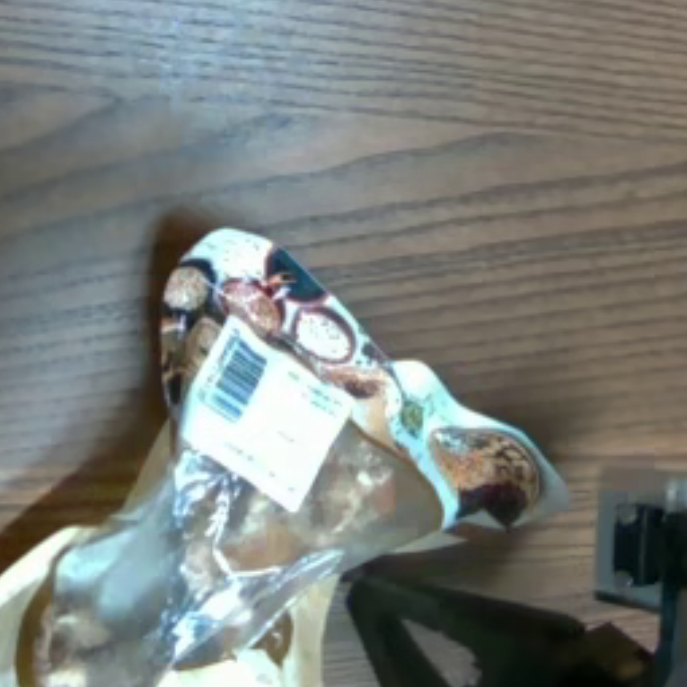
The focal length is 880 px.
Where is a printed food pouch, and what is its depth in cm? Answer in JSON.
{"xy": [338, 459], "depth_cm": 26.7}
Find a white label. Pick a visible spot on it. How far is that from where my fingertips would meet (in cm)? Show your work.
Where the fingertips would meet: at (306, 554), depth ≈ 9.5 cm
White label: at (265, 416), depth ≈ 25.8 cm
Ahead = object depth − fingertip depth = 25.8 − 9.5 = 16.3 cm
Right of the fingertips ≈ -1.4 cm
Down from the fingertips ≈ 1.7 cm
Total distance = √(ahead² + right² + down²) = √(16.3² + (-1.4)² + 1.7²) = 16.4 cm
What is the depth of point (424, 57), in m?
0.290
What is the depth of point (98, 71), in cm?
25.9
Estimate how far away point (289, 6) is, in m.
0.272
